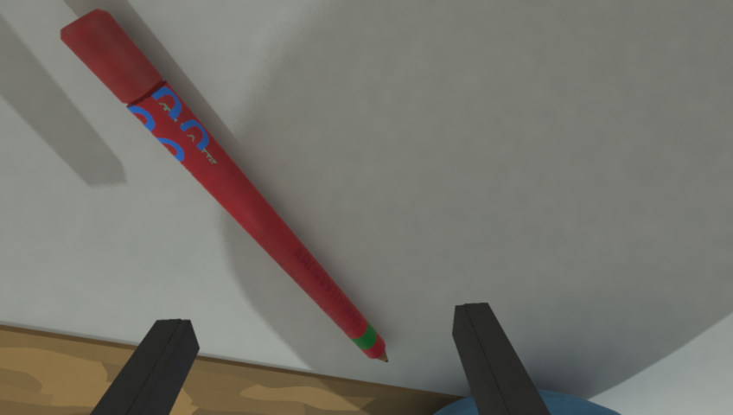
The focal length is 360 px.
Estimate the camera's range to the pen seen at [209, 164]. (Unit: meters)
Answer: Roughly 0.075m.
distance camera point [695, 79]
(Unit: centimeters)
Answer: Roughly 7.9cm.
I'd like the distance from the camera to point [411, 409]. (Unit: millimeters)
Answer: Roughly 194mm.
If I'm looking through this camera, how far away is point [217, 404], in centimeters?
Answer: Roughly 17.2cm.
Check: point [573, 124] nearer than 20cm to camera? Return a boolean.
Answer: True
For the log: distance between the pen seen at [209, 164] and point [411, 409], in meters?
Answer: Roughly 0.178m.
